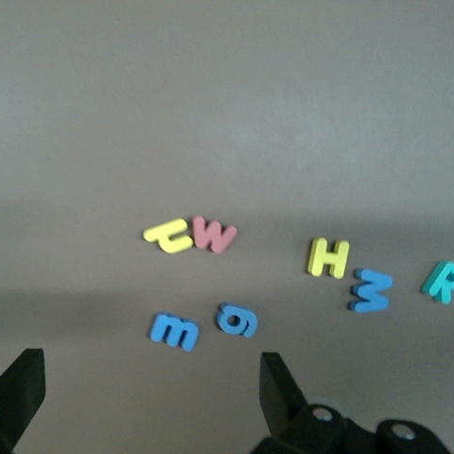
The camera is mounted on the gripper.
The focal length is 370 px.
If a robot asked for the item further right, in the camera's view, chose wrongly, which did it take, the blue foam letter at pixel (245, 325) or the small blue letter at pixel (171, 328)?
The small blue letter.
Would pushing the small blue letter at pixel (171, 328) to the left, as seen from the camera, move it toward the blue foam letter at pixel (245, 325)?
No.
